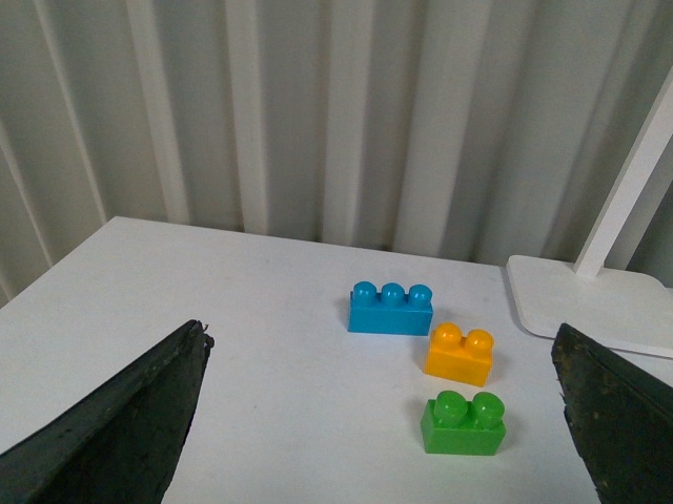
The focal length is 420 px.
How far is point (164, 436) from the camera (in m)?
0.080
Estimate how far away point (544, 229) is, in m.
0.659
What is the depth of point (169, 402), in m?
0.081
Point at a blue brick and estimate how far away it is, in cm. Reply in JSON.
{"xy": [389, 312], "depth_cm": 48.9}
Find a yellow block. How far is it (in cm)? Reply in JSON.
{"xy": [456, 357], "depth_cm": 43.4}
